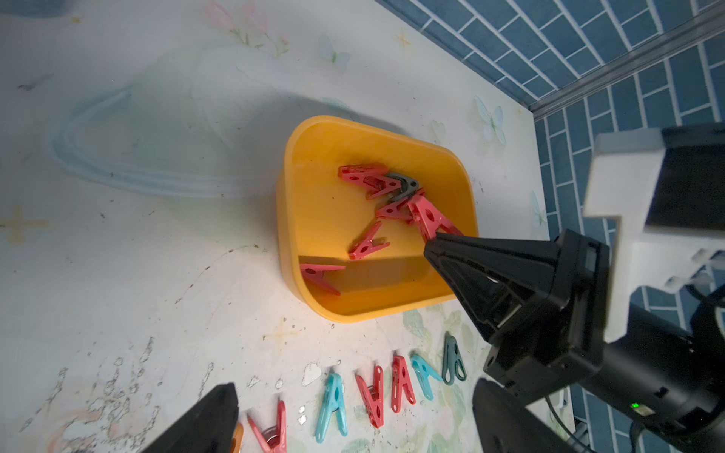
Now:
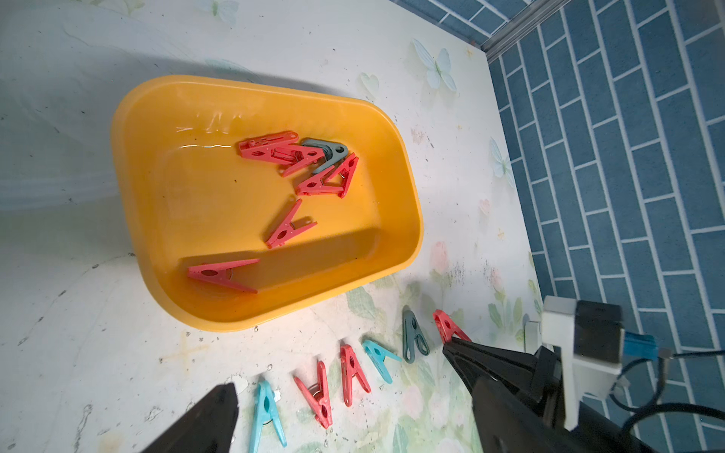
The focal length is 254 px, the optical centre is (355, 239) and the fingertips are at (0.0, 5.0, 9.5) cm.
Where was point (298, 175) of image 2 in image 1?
[380, 200]
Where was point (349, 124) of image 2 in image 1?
[427, 164]
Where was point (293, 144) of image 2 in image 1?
[381, 174]
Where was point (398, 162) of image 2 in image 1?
[465, 203]
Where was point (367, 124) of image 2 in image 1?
[442, 166]
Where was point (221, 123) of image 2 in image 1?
[333, 151]
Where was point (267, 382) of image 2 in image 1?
[337, 374]
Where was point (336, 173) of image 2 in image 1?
[408, 203]
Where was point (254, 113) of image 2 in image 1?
[360, 147]
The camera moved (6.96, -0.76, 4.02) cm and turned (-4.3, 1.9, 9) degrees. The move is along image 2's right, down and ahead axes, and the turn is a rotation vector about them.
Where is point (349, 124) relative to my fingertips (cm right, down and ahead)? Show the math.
Match in image 1: (427, 164)
Lens distortion: small
Without the rotation = (427, 164) rotated by (4.3, -1.9, -9) degrees = (406, 134)
Parallax in x = 406 − 349 = 57 px
Pixels from centre = 406 − 355 = 51 px
Depth = (focal length × move right − pixels from centre × move ahead) / parallax = (254 × 6.96 − 51 × 4.02) / 57 = (1767.84 − 205.02) / 57 = 1562.82 / 57 = 27.4 cm
Right of the camera ≈ -0.6 cm
Down from the camera ≈ -11.7 cm
Offset = (right, down, depth) − fingertips = (-0.6, -11.7, 27.4) − (0.0, 5.0, 9.5) = (-0.6, -16.7, 17.9) cm
Would the fingertips close on that exact spot? no
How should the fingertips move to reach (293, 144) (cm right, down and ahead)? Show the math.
Match in image 1: (381, 174)
Lens distortion: small
Without the rotation = (381, 174) rotated by (4.3, -1.9, -9) degrees = (361, 151)
Parallax in x = 361 − 293 = 68 px
Pixels from centre = 361 − 355 = 6 px
Depth = (focal length × move right − pixels from centre × move ahead) / parallax = (254 × 6.96 − 6 × 4.02) / 68 = (1767.84 − 24.12) / 68 = 1743.72 / 68 = 25.6 cm
Right of the camera ≈ -6.2 cm
Down from the camera ≈ -9.1 cm
Offset = (right, down, depth) − fingertips = (-6.2, -9.1, 25.6) − (0.0, 5.0, 9.5) = (-6.2, -14.1, 16.1) cm
Would the fingertips close on that exact spot? no
